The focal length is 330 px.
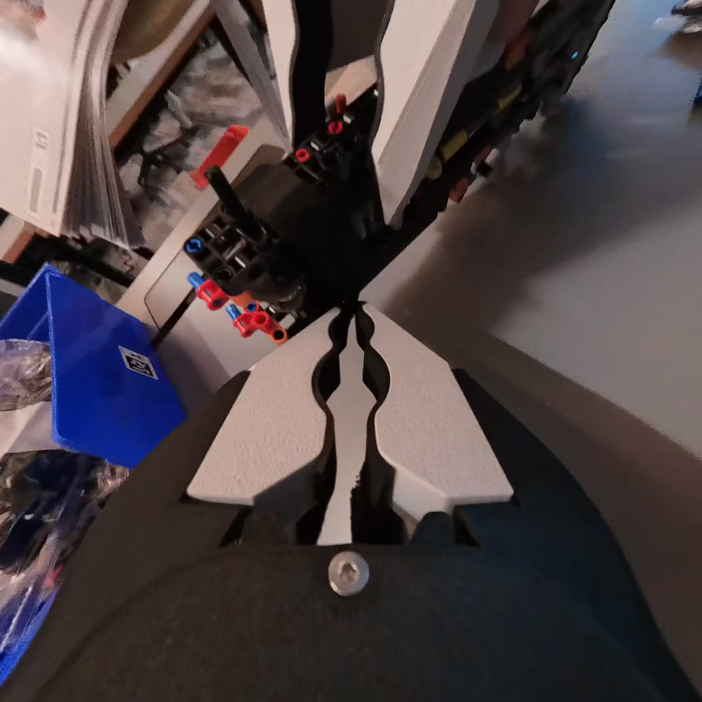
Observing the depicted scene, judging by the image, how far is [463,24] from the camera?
76 millimetres

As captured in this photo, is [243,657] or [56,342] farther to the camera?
[56,342]

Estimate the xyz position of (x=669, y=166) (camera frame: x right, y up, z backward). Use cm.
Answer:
(15.5, 9.0, -15.9)

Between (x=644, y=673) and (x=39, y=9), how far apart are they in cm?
29.0

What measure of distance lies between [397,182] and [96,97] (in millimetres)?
165

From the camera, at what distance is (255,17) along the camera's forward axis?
156.2 centimetres

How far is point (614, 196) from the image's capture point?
16.8cm

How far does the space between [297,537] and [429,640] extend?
0.162 metres

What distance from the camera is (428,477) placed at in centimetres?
6.7

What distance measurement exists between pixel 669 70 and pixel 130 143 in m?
3.480

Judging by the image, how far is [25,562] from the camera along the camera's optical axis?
208 millimetres

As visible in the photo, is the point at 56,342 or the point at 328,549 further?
the point at 56,342

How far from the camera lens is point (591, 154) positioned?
182 millimetres

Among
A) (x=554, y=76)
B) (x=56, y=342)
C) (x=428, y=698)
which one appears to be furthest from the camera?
(x=56, y=342)

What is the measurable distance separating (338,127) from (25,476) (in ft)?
0.948

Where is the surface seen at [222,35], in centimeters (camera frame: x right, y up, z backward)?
(-59.3, 145.7, -149.6)

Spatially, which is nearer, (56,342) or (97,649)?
(97,649)

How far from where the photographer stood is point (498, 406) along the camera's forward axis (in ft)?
0.273

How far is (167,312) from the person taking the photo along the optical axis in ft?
1.253

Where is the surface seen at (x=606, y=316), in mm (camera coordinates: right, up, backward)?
(116, 16, -150)

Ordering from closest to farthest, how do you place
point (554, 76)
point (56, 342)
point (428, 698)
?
point (428, 698), point (554, 76), point (56, 342)

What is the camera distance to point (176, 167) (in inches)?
123.11

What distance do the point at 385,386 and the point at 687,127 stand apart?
0.210 metres
